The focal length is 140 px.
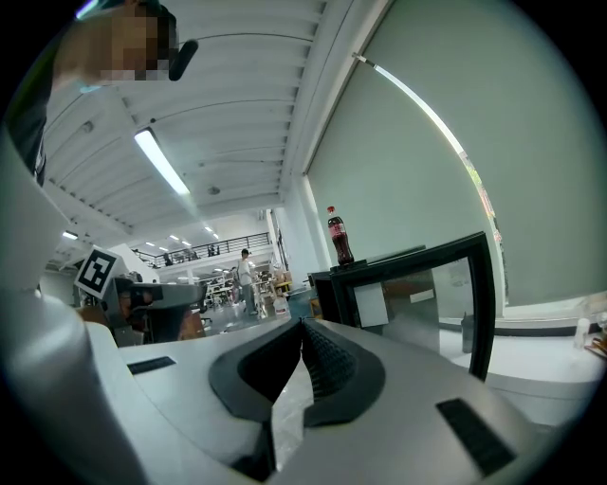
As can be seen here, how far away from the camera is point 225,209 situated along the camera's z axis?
2.954 metres

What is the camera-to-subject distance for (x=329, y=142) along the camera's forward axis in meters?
1.504

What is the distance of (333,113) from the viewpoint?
126.6cm

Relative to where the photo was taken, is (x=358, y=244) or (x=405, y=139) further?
(x=358, y=244)

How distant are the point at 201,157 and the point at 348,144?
2.025 m

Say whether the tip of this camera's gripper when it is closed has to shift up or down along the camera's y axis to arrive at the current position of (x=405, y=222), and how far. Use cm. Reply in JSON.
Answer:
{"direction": "up", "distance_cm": 21.0}

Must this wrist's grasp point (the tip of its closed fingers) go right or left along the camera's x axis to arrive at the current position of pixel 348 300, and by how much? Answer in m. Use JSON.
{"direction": "right", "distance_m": 0.118}

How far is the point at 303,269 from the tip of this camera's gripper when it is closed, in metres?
2.758

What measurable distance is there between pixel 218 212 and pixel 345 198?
9.072 ft

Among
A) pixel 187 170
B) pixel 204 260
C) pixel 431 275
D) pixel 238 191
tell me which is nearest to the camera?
pixel 431 275

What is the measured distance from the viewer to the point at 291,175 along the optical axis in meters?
2.428

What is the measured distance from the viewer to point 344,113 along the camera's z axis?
1117mm

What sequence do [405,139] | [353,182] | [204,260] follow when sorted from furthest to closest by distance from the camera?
1. [204,260]
2. [353,182]
3. [405,139]

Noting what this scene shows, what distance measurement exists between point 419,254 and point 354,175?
1253mm

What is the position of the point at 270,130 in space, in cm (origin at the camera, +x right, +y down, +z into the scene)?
(-45.7, -161.2, 168.0)

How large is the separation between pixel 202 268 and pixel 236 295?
5.321 ft

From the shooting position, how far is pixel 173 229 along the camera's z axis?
269.0 centimetres

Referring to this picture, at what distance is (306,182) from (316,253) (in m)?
1.228

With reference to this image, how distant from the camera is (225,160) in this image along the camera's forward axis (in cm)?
190.5

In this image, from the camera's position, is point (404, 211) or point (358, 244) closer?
point (404, 211)

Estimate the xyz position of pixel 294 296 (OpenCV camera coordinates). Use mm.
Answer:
(-115, 694, 1819)

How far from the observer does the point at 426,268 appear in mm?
258

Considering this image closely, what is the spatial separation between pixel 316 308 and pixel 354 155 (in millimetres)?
1846

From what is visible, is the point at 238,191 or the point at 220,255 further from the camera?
the point at 220,255

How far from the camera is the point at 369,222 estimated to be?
1.228 metres

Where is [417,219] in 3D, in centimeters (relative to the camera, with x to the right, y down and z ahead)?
(75.0, -16.5, 78.6)

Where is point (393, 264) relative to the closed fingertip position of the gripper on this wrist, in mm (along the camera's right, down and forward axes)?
(205, -8, 178)
